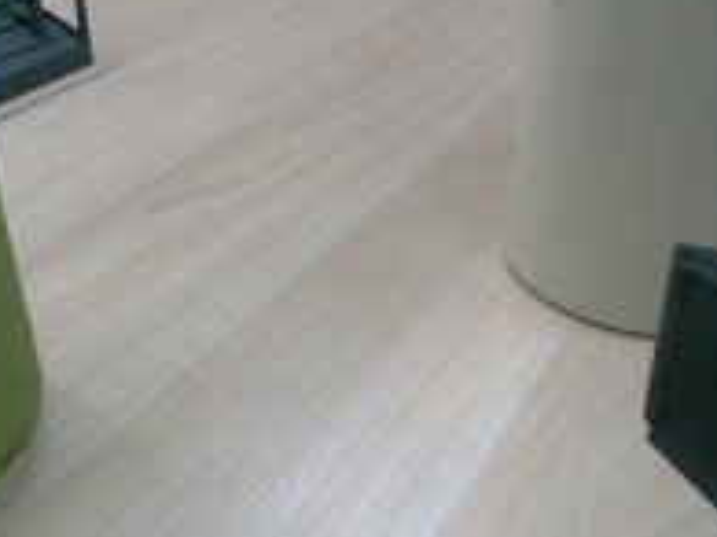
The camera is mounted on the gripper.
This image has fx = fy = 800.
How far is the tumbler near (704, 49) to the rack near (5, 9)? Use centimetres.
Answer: Around 35.9 cm.
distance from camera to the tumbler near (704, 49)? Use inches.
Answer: It's roughly 7.8 in from the lens.
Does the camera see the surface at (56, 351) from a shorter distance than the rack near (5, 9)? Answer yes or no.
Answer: Yes.
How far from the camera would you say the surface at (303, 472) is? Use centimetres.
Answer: I'd say 19.6 cm.
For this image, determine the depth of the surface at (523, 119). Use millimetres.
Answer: I'd say 244 mm.
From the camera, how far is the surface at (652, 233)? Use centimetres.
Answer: Somewhere near 22.7 cm.
